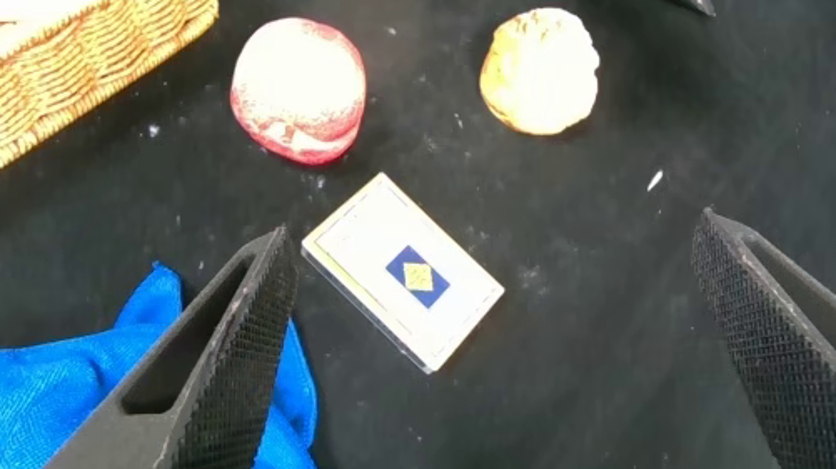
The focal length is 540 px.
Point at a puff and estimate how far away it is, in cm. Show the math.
Location: (543, 72)
Edges: (539, 9), (539, 134)
Span in the image = 134 - 9 = 125 px
Real span: about 7.7 cm
Distance from the camera = focal length * real span / span in the image = 540 * 7.7 / 125 = 33.3 cm
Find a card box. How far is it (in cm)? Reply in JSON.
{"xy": [406, 271], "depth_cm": 28.9}
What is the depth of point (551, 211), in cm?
34.9
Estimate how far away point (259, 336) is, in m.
0.097
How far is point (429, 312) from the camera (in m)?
0.286
